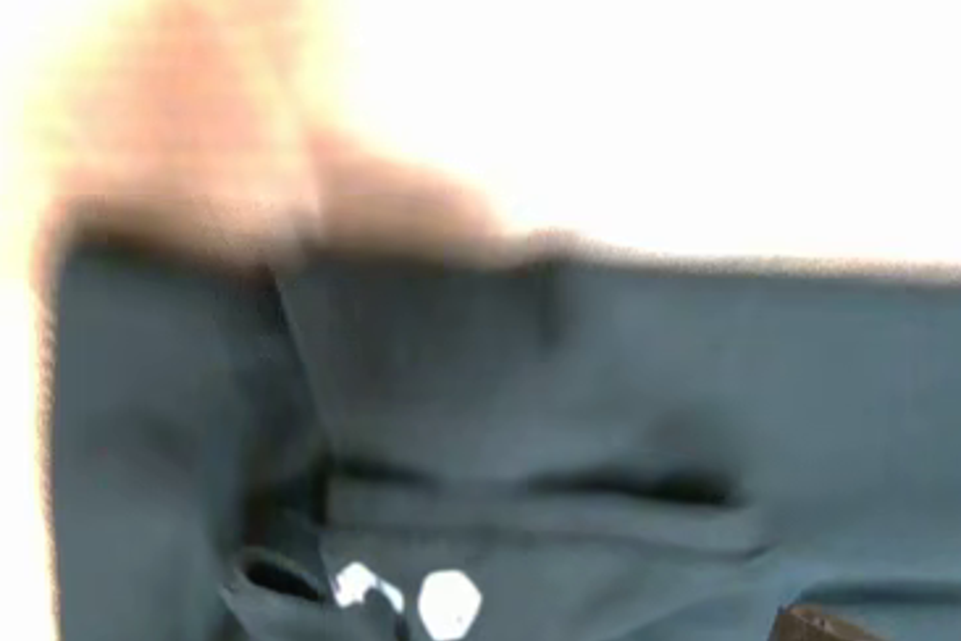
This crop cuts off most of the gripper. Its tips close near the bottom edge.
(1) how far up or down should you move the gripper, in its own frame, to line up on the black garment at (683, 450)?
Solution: 0.079 metres down.
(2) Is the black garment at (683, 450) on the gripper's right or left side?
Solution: Right.
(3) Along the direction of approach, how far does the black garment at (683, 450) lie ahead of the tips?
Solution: 0.154 metres.
